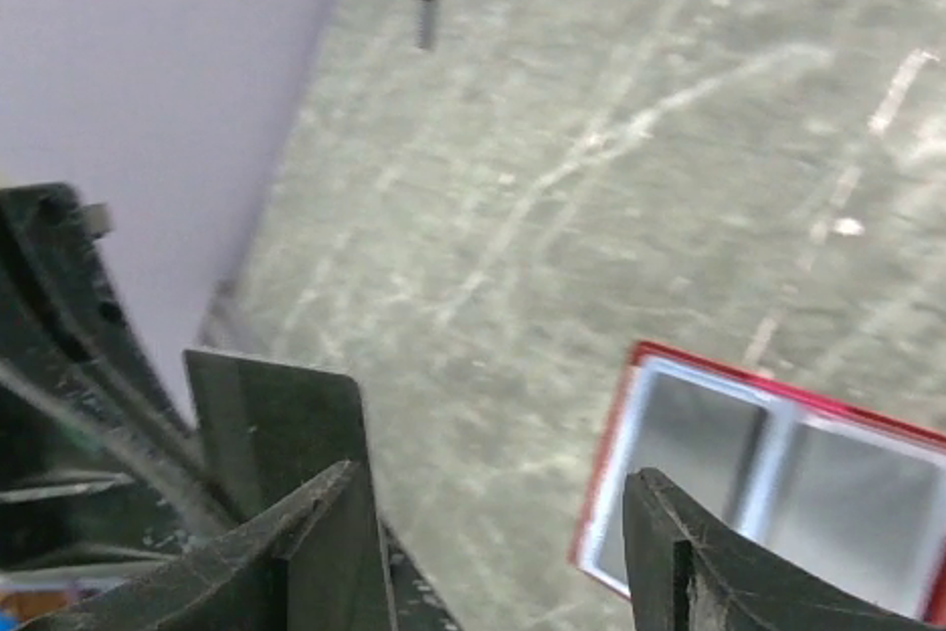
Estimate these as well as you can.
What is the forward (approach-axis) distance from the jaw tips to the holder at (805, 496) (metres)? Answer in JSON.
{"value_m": 0.060}
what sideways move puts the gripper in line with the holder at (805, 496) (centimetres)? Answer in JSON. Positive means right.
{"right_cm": 9.8}
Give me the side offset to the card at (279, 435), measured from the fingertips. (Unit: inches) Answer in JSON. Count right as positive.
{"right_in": -2.0}
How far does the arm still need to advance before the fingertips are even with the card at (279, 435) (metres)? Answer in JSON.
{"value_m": 0.017}
